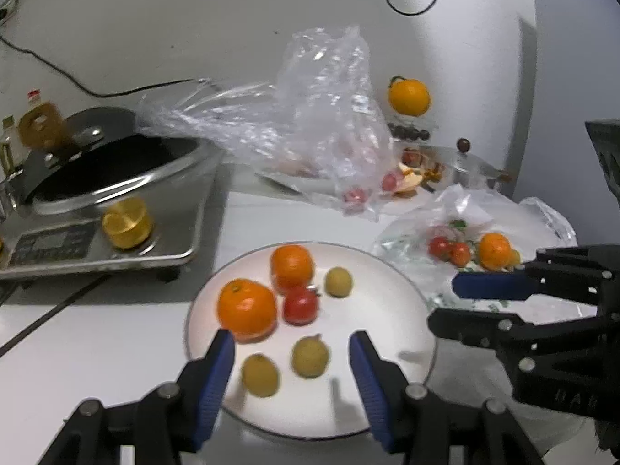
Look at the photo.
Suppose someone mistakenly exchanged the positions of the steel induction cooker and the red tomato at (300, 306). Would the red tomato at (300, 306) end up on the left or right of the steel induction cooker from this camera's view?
left
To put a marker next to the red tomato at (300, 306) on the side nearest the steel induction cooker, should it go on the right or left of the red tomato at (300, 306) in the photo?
left
